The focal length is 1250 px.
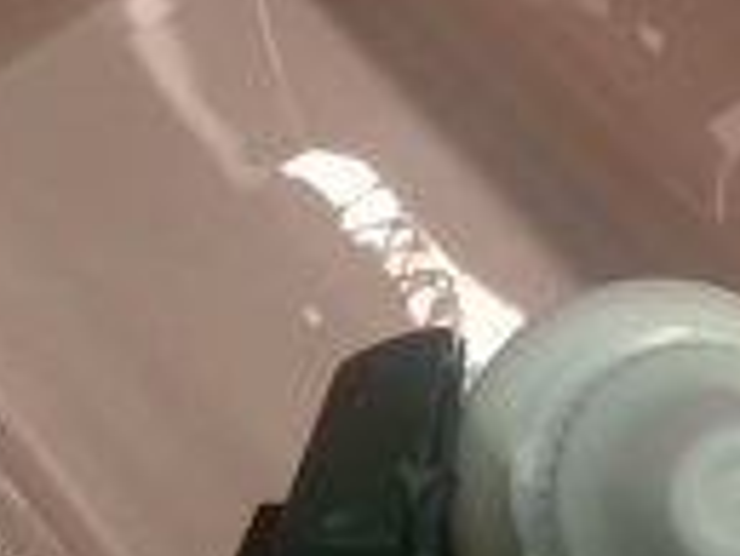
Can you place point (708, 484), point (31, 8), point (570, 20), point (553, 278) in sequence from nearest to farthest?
point (708, 484) → point (570, 20) → point (553, 278) → point (31, 8)

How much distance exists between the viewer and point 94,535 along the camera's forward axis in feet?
0.936

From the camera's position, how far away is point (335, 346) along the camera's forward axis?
298 millimetres

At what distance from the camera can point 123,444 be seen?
0.962 ft

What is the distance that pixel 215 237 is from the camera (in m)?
0.311

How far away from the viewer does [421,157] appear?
315 millimetres

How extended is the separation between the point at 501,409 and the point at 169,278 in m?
0.228

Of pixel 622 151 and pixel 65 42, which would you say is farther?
pixel 65 42

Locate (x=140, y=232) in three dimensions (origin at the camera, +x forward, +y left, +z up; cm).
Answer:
(31.3, 5.4, 1.1)

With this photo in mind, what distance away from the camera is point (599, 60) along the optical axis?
278 millimetres

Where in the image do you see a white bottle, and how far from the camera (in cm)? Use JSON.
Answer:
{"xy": [674, 530], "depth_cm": 7.7}

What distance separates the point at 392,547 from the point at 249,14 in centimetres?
27.6

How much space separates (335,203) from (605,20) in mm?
83

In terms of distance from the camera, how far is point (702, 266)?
290 millimetres

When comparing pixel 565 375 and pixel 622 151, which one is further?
pixel 622 151

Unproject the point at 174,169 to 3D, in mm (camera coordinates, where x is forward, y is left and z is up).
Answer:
(319, 47, 26)

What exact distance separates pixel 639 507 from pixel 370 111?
250 mm

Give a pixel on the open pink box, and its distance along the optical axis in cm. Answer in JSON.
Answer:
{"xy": [192, 106], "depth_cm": 32.5}

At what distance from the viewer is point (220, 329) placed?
0.990 feet
